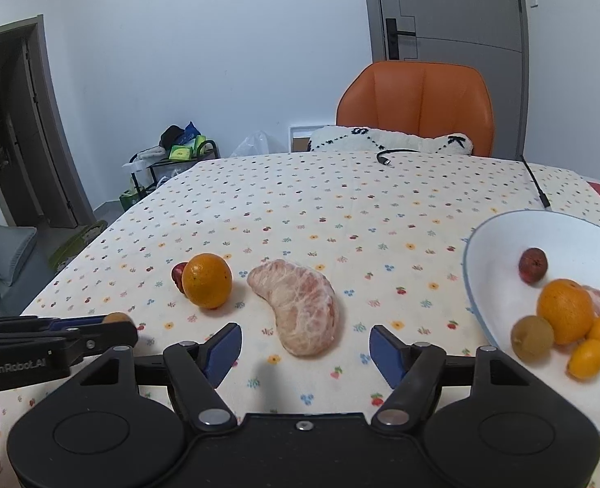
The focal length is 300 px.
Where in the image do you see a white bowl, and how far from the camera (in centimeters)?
(496,273), 18.4 centimeters

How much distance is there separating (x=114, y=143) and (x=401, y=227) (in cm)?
251.6

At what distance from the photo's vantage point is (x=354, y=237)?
276 millimetres

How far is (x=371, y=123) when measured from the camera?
33.90 inches

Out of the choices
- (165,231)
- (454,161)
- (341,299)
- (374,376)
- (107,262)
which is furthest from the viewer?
(454,161)

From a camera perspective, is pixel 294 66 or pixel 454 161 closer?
pixel 454 161

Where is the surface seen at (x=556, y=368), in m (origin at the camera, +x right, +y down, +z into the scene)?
(0.155, 0.073, 0.123)

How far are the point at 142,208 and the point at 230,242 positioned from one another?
210 millimetres

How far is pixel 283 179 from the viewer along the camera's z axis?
0.42 metres

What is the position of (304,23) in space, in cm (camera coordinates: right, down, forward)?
(1.7, -119.3, 133.8)

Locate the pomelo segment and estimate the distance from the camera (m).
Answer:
(299, 305), 0.191 m

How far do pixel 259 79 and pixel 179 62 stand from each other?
1.895 feet

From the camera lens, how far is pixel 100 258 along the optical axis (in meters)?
0.31

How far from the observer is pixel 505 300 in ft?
0.57

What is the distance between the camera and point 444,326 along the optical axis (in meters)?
0.18

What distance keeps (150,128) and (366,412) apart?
7.504 ft

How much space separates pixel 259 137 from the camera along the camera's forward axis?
1566 mm

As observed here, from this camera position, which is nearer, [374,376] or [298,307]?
[374,376]

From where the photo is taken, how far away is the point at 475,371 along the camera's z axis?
6.9cm
